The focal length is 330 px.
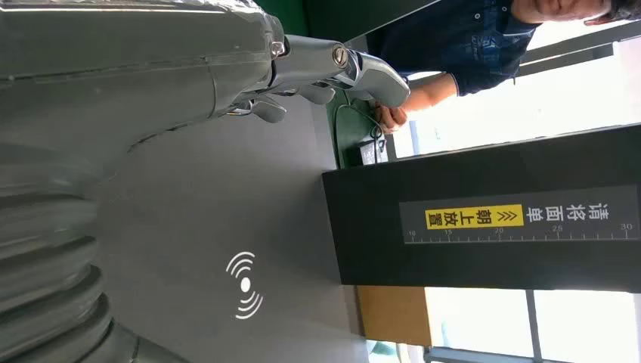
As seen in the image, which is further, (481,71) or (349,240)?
(481,71)

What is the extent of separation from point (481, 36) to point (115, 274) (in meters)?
1.052

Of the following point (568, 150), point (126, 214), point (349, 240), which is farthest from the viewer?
point (349, 240)

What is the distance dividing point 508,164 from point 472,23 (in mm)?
780

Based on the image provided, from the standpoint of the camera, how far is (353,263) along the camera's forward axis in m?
0.416

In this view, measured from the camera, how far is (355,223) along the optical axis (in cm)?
40.7

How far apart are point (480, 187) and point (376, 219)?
0.120 meters

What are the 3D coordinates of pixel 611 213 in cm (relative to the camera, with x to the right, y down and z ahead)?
(25.7, 2.6, 28.6)

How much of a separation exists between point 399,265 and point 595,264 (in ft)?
0.605

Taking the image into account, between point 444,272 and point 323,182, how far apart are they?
179 millimetres

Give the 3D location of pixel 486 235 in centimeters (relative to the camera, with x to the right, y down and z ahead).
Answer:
(17.1, 5.3, 33.6)

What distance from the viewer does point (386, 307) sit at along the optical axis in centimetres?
47.8

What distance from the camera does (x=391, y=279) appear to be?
1.289 ft

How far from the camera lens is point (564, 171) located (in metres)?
0.299

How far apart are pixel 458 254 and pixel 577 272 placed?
0.343ft

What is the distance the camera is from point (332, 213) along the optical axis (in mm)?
422

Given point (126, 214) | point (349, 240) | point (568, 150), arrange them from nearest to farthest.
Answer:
1. point (126, 214)
2. point (568, 150)
3. point (349, 240)

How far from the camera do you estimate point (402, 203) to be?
0.375m

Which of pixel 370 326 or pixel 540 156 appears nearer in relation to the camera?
pixel 540 156

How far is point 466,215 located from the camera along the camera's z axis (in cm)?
34.3

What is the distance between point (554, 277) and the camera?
0.312m

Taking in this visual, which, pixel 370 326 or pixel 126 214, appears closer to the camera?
pixel 126 214

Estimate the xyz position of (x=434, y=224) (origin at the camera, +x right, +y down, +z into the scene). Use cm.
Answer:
(12.4, 4.4, 36.0)
